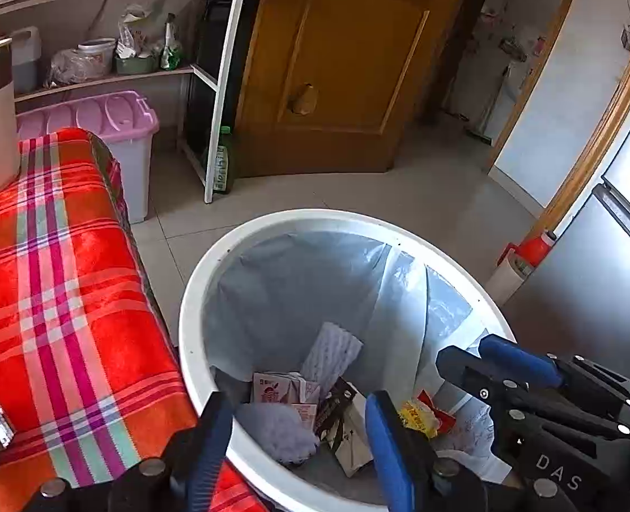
the point at <247, 272> depth estimate (cm) = 25.0
the plaid-covered table seen at <35, 283> depth (from camera) (cm) = 16.4
depth reading for the pink-and-white carton seen at <281, 391> (cm) = 26.9
the point at <122, 254> distance from viewpoint (cm) = 20.5
camera-to-point at <119, 414> distance (cm) = 13.0
camera distance difference the point at <160, 100> vs the point at <120, 395> (cm) = 97.8
range the pink-and-white carton seen at <281, 391> to the plaid-covered table seen at <35, 283> (cm) = 20.5
